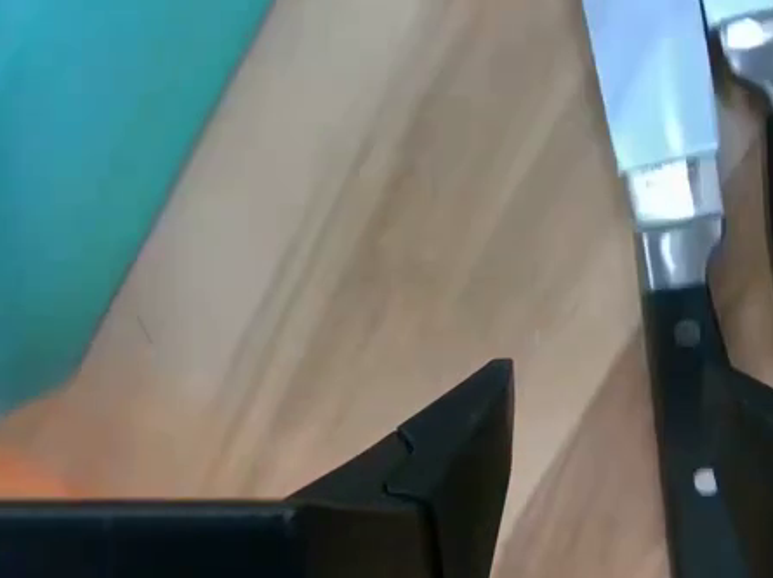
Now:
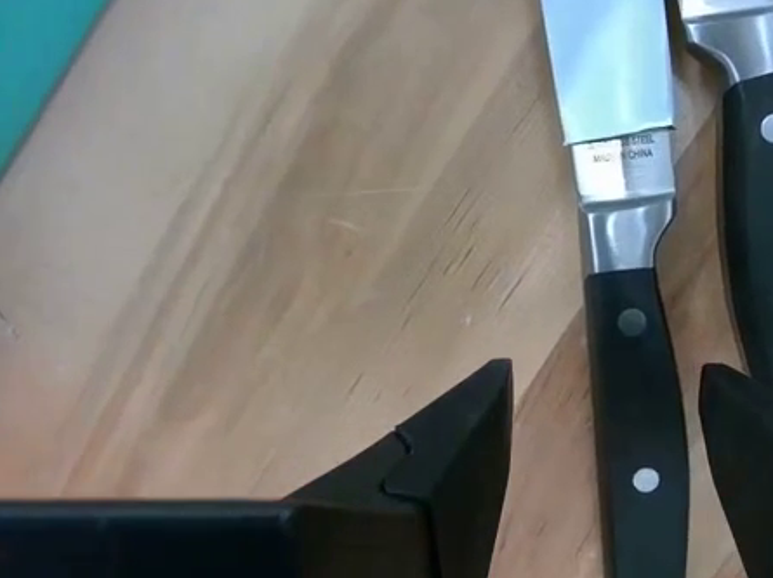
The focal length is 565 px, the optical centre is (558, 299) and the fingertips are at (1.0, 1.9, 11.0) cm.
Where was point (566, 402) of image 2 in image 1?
[631, 410]
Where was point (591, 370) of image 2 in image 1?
[651, 379]
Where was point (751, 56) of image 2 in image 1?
out of view
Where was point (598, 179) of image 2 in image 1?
[650, 203]
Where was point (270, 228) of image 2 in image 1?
[361, 261]
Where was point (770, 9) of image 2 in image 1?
out of view
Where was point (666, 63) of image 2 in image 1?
[709, 92]
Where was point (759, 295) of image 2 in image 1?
out of view
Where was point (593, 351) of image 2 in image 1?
[651, 361]
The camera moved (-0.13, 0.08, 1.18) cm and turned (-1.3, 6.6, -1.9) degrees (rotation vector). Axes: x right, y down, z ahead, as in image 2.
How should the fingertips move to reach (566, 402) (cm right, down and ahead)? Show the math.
Same point in image 1: (631, 410)
Lens distortion: small
With the camera's turn undone = (631, 410) rotated by (1.3, -6.6, 1.9) degrees = (562, 397)
Disparity in y = 397 − 402 = -5 px, too small to triangulate
Depth by eye ≈ 13.7 cm
Right of the camera = (x − centre x) × depth / focal length = (566 − 558) × 13.7 / 565 = 0.2 cm
Down from the camera = (y − centre y) × depth / focal length = (402 − 299) × 13.7 / 565 = 2.5 cm
From the fingertips = (right, down, depth) − fingertips = (0.2, 2.5, 13.7) − (1.0, 1.9, 11.0) = (-0.8, 0.6, 2.7) cm
Between the fingers? no
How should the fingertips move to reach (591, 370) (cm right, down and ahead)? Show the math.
Same point in image 1: (651, 379)
Lens distortion: small
With the camera's turn undone = (651, 379) rotated by (1.3, -6.6, 1.9) degrees = (583, 367)
Disparity in x = 583 − 591 = -8 px, too small to triangulate
Depth by eye ≈ 12.4 cm
Right of the camera = (x − centre x) × depth / focal length = (591 − 558) × 12.4 / 565 = 0.7 cm
Down from the camera = (y − centre y) × depth / focal length = (370 − 299) × 12.4 / 565 = 1.6 cm
From the fingertips = (right, down, depth) − fingertips = (0.7, 1.6, 12.4) − (1.0, 1.9, 11.0) = (-0.3, -0.3, 1.4) cm
Between the fingers? maybe
